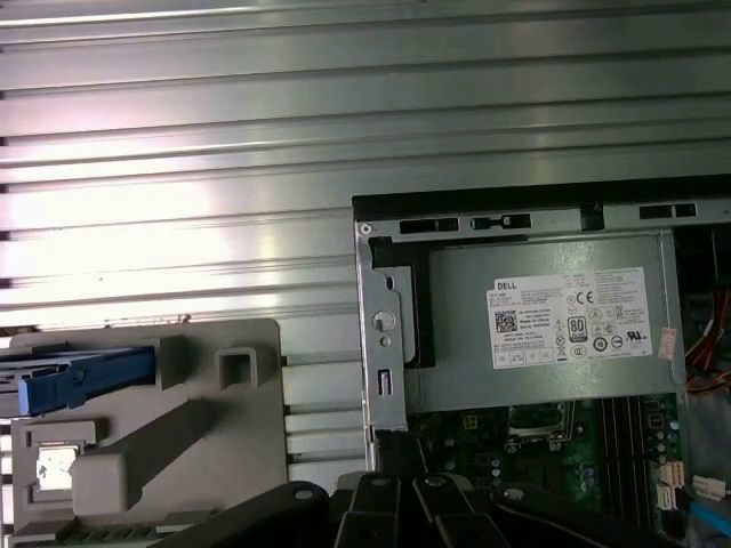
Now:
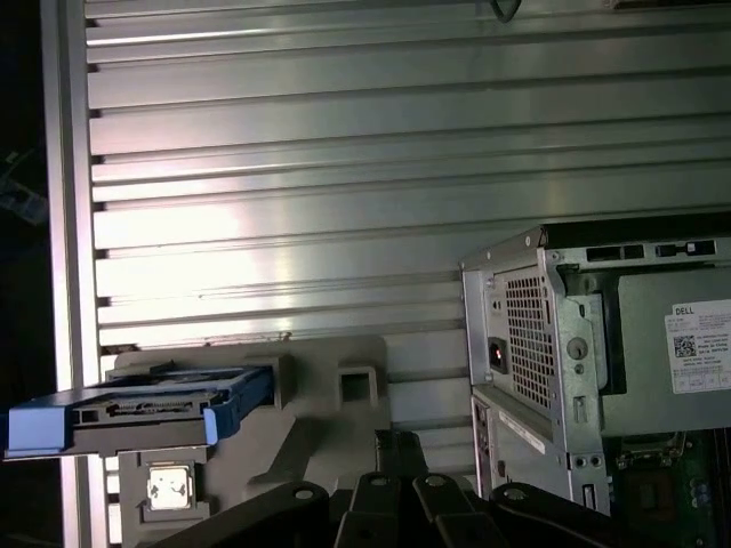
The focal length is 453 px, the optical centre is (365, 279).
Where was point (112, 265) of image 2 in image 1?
[12, 247]
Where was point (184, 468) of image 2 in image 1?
[73, 448]
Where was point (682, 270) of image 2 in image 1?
[505, 244]
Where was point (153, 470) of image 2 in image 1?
[42, 450]
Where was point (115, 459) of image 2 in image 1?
[9, 439]
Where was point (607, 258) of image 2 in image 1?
[421, 231]
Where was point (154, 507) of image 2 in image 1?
[43, 487]
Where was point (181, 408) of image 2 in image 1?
[4, 380]
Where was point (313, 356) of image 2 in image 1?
[205, 338]
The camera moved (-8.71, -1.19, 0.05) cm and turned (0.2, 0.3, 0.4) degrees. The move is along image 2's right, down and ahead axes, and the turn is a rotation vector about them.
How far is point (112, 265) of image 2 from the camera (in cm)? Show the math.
In image 1: (12, 247)
Lens distortion: small
Without the rotation = (12, 247) rotated by (-0.2, -0.3, -0.4) degrees = (8, 251)
Parallax in x = 8 - 112 = -104 px
Pixels from centre = 8 - 365 = -357 px
Depth = (focal length · move right - pixels from centre · move ahead) / parallax = (453 · (-8.71) - (-357) · 0.05) / (-104) = (-3945.63 - (-17.85)) / (-104) = -3927.78 / (-104) = 37.8 cm
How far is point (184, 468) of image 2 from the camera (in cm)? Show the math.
In image 1: (73, 448)
Lens distortion: small
Without the rotation = (73, 448) rotated by (-0.2, -0.3, -0.4) degrees = (70, 452)
Parallax in x = 70 - 184 = -114 px
Pixels from centre = 70 - 365 = -295 px
Depth = (focal length · move right - pixels from centre · move ahead) / parallax = (453 · (-8.71) - (-295) · 0.05) / (-114) = (-3945.63 - (-14.75)) / (-114) = -3930.88 / (-114) = 34.5 cm
